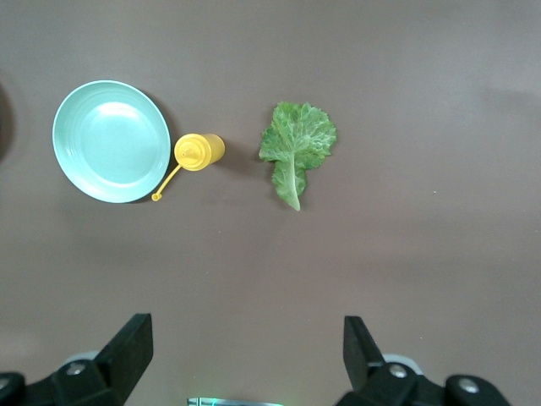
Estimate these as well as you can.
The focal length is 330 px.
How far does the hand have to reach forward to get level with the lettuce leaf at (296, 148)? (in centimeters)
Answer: 38.2
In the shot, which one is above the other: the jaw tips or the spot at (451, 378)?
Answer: the jaw tips
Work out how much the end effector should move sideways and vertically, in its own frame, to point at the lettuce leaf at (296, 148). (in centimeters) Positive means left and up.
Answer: [-5.3, 10.7]
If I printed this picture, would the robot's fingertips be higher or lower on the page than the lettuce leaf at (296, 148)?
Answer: lower
